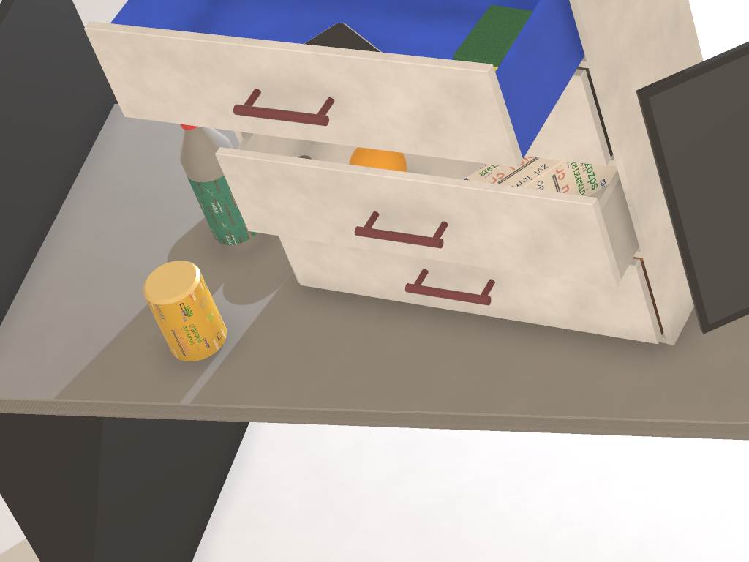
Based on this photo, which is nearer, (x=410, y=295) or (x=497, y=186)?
(x=497, y=186)

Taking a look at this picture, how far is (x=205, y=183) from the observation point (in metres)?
3.040

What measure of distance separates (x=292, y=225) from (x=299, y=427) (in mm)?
982

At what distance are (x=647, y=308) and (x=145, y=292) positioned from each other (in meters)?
0.620

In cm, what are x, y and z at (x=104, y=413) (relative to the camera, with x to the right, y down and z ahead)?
(-33.5, 16.4, 301.0)

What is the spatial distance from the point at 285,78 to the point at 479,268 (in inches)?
17.75

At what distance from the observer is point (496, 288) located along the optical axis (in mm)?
2849

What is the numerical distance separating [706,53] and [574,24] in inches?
67.54

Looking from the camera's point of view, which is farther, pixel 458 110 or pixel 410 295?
pixel 410 295

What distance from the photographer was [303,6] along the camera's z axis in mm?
2714

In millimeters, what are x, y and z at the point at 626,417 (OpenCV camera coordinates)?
(283, 153, 2734)

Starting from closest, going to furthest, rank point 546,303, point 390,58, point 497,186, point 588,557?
point 390,58 < point 497,186 < point 546,303 < point 588,557

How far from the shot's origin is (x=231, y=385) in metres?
2.950

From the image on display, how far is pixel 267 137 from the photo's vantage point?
289.8 cm

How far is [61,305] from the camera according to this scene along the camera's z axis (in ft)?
10.319

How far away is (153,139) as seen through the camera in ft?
10.959

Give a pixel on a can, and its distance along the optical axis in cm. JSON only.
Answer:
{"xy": [185, 310], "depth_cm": 293.6}

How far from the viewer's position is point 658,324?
9.134 feet
